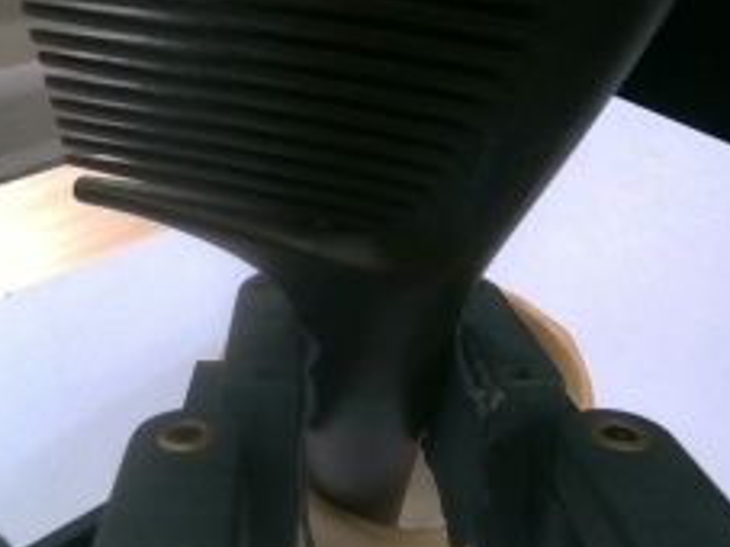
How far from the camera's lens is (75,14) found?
2.67 inches

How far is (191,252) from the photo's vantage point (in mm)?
278

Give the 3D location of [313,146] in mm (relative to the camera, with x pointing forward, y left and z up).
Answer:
(71, 5, 13)

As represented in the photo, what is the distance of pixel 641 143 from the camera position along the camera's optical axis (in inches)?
16.75

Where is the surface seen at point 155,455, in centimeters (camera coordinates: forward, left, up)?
(6.6, 2.0, -1.8)

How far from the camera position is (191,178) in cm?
7.6

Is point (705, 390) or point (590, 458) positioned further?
point (705, 390)

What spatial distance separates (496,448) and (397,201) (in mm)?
30

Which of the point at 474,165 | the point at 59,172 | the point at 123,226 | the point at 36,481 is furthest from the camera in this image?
the point at 59,172

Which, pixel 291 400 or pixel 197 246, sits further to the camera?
pixel 197 246

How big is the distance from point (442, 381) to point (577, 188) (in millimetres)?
303

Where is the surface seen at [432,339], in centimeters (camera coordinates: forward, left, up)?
(8.6, -0.8, -0.8)

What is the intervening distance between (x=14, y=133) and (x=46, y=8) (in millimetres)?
1689

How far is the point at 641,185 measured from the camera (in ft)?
1.262

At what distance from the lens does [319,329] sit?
0.086 m

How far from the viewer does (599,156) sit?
1.330 feet

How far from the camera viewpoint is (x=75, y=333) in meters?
0.233

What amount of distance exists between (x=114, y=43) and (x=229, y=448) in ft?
0.139

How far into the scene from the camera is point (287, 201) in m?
0.076

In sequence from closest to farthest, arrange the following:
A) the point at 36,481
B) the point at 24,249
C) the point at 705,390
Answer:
the point at 36,481
the point at 705,390
the point at 24,249

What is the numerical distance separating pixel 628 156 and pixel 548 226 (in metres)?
0.106

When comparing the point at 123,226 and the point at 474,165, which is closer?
the point at 474,165
